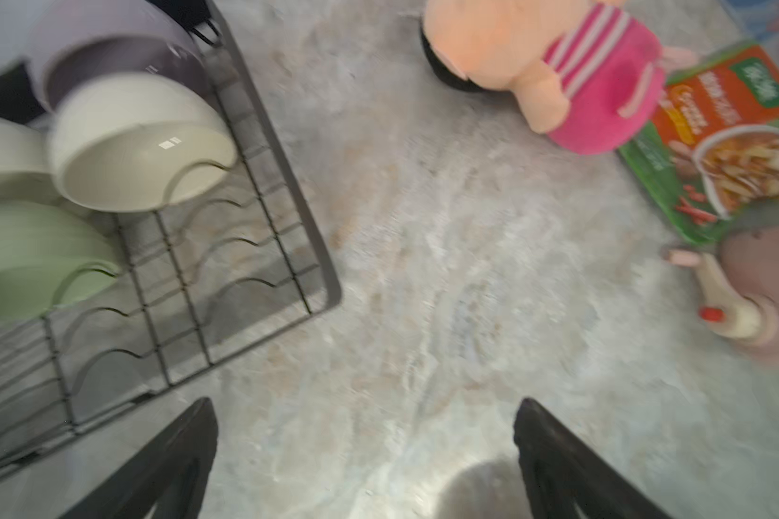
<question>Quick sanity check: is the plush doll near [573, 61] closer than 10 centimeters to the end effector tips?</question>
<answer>no</answer>
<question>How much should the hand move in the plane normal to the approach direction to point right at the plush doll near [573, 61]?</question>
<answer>right by 14.1 centimeters, then up by 9.2 centimeters</answer>
